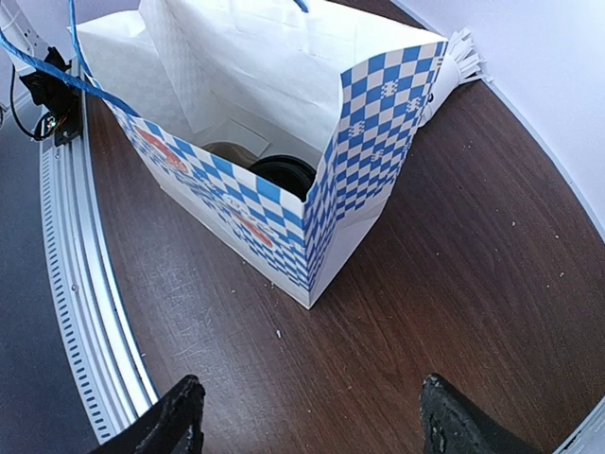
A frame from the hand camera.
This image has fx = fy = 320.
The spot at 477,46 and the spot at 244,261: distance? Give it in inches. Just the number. 22.8
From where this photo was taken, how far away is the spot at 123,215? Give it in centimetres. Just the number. 42.9
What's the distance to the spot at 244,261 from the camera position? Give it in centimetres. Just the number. 39.7
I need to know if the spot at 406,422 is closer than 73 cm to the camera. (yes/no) yes
